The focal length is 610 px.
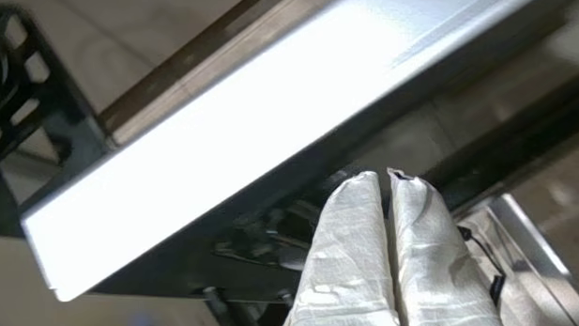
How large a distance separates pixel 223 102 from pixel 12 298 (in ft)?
0.664

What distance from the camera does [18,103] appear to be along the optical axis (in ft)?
1.953

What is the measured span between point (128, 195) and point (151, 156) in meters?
0.013

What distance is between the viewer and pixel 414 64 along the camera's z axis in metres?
0.152

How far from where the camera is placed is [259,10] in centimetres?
144.4

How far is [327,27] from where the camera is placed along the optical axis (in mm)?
162

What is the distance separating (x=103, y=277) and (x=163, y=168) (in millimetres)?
35

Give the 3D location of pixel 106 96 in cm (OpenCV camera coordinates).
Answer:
(-40.9, -14.6, 141.3)

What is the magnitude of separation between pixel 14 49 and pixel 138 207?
1.662ft

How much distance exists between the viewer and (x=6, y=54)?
0.599 m

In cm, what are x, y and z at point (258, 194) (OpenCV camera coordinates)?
(-0.8, 0.9, 16.8)

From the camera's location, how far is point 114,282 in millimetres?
176

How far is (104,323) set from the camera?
36.3 centimetres

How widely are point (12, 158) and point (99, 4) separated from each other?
25.86 inches

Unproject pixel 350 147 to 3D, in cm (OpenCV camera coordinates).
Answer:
(1.7, -0.4, 17.4)

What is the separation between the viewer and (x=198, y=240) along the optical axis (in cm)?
17.6

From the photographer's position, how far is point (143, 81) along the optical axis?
4.695 ft

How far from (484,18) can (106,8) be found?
1.146m
